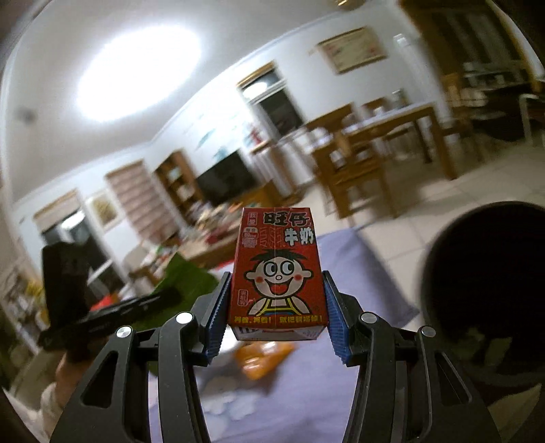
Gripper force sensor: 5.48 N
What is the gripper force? 5.48 N
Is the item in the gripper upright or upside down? It is upright.
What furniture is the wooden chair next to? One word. Table
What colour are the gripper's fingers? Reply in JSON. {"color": "black"}
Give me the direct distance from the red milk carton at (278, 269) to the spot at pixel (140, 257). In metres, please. I get 3.71 meters.
